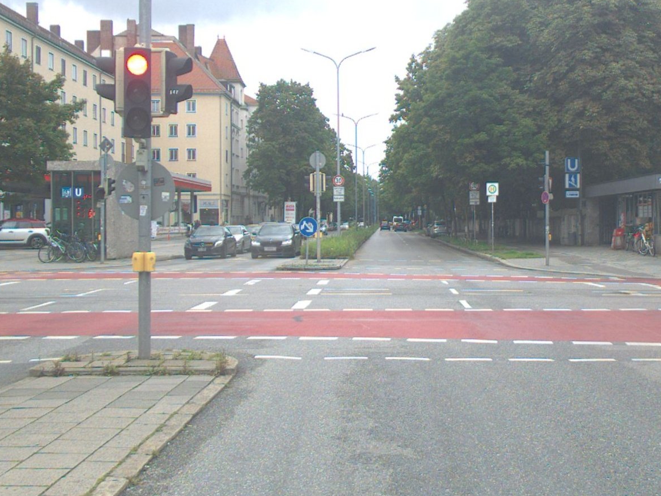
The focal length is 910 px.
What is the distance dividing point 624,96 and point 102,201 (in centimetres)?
2528

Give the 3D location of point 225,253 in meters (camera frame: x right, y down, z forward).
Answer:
(-4.60, 0.23, 40.74)

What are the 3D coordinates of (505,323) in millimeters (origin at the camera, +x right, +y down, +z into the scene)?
(2624, 1090, 13531)

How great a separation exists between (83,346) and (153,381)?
3144mm

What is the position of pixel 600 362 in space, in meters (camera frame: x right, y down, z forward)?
(2.95, 1.20, 9.76)

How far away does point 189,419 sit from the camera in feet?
23.0

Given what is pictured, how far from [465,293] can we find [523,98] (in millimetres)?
31309

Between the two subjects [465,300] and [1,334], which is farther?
[465,300]

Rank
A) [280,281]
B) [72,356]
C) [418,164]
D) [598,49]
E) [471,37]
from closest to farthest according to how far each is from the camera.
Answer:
[72,356] < [280,281] < [598,49] < [471,37] < [418,164]

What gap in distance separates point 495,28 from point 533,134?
687 cm

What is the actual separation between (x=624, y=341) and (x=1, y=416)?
753 centimetres

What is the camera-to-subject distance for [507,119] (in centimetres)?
4688

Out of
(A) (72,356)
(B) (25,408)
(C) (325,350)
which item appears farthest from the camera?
(C) (325,350)

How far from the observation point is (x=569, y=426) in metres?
6.79

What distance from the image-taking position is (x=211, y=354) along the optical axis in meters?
9.86

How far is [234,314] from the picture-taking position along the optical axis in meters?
15.5

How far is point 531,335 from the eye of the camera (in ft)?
39.7

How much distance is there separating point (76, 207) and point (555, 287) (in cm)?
2290

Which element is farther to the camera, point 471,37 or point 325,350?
point 471,37

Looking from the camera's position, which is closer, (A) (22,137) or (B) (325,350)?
(B) (325,350)

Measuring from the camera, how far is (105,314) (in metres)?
15.8

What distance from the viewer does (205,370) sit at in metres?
8.95

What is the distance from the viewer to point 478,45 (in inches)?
1845
